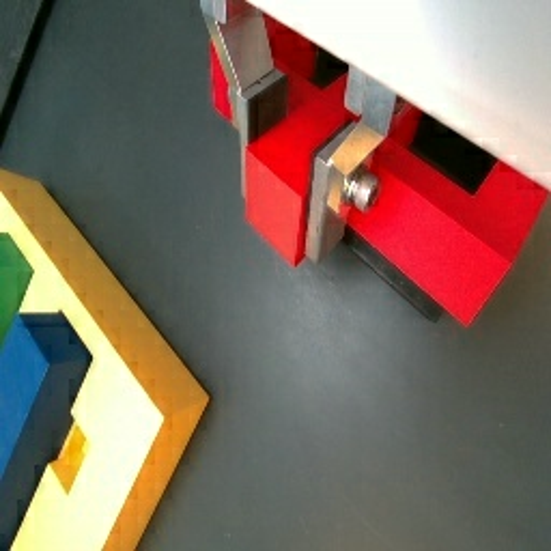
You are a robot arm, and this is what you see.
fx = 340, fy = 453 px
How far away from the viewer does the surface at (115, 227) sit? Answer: 28.0 centimetres
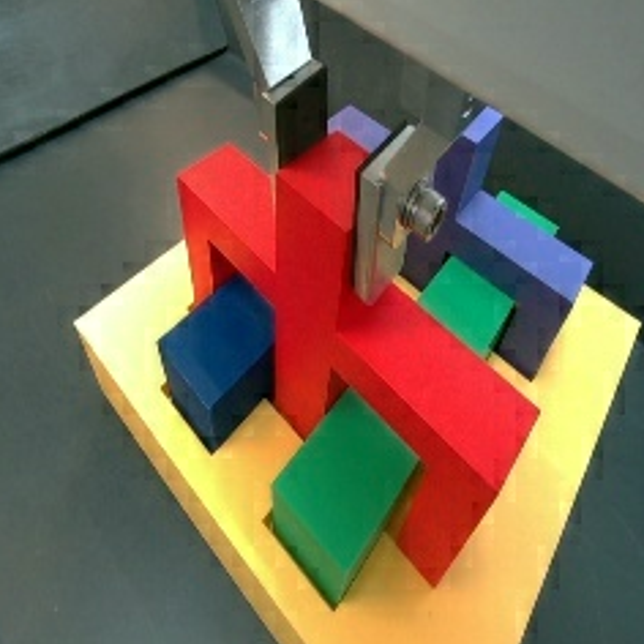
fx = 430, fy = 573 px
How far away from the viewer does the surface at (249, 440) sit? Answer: 19.7 centimetres
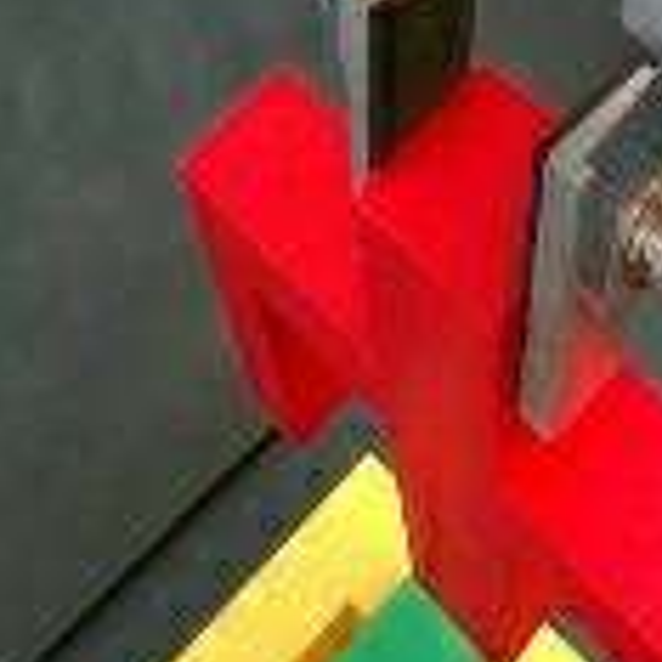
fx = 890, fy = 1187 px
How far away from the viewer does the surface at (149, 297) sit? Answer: 44.9 centimetres
